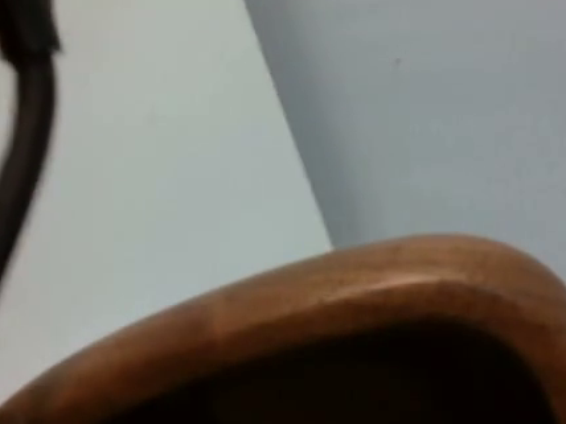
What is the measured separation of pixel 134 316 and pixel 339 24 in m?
0.224

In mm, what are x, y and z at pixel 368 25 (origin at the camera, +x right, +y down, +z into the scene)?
(52, -114, 507)

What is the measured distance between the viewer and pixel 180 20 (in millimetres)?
492

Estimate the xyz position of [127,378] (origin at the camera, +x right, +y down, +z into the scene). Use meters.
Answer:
(-0.020, 0.021, 0.101)

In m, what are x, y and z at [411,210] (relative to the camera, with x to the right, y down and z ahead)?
(0.090, -0.001, 0.566)

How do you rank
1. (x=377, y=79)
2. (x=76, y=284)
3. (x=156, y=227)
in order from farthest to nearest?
1. (x=377, y=79)
2. (x=156, y=227)
3. (x=76, y=284)

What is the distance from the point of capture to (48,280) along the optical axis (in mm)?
414

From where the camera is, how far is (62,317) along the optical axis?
42.0 centimetres

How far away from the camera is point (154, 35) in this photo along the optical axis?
476 mm

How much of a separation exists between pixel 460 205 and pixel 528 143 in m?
0.071

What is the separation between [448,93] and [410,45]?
0.037 m

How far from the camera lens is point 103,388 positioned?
3.96 inches

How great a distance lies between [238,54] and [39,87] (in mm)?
435

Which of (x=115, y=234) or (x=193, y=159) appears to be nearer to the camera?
(x=115, y=234)

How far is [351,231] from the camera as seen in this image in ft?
2.021

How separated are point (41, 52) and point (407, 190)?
1.533ft

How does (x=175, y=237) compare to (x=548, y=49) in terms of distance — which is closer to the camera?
(x=548, y=49)

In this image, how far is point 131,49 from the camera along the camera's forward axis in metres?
0.463

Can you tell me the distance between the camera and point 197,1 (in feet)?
1.655

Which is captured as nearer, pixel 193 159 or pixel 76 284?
pixel 76 284

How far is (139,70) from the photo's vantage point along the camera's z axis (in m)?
0.466

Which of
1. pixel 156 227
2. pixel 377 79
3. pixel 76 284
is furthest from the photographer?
pixel 377 79

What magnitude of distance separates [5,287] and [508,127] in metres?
0.296
